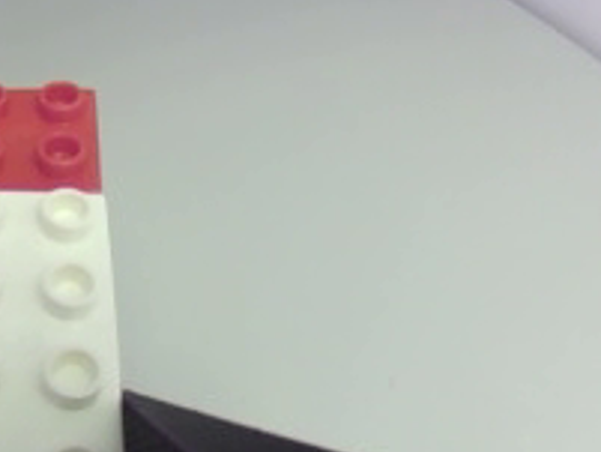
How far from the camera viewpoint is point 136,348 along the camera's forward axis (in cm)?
31.4

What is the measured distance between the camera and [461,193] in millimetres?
431

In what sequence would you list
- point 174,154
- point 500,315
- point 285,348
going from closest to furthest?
point 285,348 < point 500,315 < point 174,154

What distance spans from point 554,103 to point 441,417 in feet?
1.042

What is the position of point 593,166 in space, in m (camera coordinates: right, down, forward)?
(0.225, -0.041, 0.475)

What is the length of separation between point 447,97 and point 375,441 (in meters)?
0.293

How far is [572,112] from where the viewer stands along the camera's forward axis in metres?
0.523

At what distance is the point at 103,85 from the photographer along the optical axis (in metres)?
0.469

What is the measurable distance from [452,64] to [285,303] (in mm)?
296

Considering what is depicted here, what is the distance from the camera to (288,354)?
326 millimetres

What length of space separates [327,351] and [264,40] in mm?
294

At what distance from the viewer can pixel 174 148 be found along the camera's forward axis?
42.6cm

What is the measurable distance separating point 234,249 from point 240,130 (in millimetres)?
108

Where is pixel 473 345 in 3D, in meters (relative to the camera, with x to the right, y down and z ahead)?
(0.094, 0.059, 0.346)

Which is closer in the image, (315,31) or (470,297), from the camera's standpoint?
(470,297)

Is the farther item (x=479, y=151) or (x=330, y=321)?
(x=479, y=151)

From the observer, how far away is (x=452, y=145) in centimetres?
46.6

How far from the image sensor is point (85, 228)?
113mm

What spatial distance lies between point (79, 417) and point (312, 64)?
0.453 meters

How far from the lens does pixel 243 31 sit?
0.545 m

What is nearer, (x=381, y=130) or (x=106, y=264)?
(x=106, y=264)

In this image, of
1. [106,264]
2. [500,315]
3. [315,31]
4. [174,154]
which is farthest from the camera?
[315,31]

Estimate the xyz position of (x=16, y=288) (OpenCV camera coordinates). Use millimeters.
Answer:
(-46, 10, 104)
